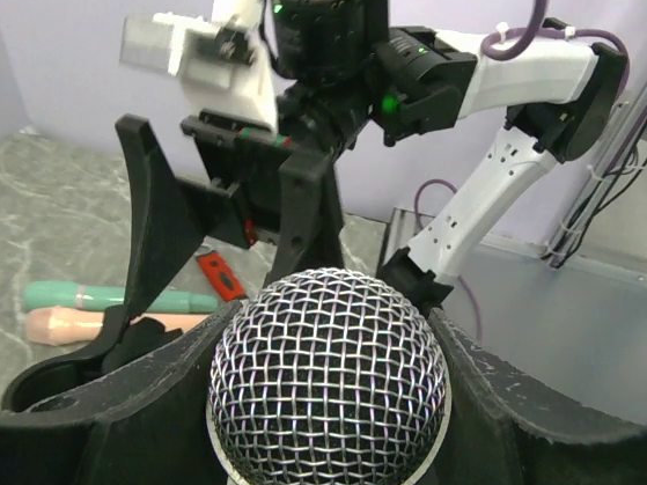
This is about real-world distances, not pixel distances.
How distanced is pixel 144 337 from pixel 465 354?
0.23m

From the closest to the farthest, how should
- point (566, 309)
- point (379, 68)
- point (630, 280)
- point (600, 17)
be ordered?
point (379, 68), point (600, 17), point (566, 309), point (630, 280)

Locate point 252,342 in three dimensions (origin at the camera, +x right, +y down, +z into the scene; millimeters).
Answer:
(-14, 21, 104)

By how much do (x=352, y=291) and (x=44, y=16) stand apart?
3.060ft

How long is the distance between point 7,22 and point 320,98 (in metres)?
0.79

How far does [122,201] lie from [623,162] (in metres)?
0.79

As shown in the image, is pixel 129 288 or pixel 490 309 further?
pixel 490 309

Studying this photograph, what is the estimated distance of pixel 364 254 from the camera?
0.83 meters

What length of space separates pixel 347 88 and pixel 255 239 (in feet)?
0.39

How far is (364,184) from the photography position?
2.969 ft

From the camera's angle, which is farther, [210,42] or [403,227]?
[403,227]

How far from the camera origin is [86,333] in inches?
24.59

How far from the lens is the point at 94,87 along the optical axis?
2.955ft

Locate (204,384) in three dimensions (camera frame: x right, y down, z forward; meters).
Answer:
(-0.021, 0.025, 0.088)

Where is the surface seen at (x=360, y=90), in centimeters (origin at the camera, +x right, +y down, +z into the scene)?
(2.6, -10.4, 34.5)

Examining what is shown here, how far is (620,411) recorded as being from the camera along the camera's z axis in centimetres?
66.0

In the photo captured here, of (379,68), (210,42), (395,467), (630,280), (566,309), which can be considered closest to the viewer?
(395,467)

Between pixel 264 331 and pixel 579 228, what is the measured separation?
33.04 inches

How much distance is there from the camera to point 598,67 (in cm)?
46.2

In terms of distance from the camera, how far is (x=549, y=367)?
0.70m

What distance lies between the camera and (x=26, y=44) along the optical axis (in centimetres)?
87.9

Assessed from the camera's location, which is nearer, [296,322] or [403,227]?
[296,322]

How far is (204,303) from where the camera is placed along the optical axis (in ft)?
2.25
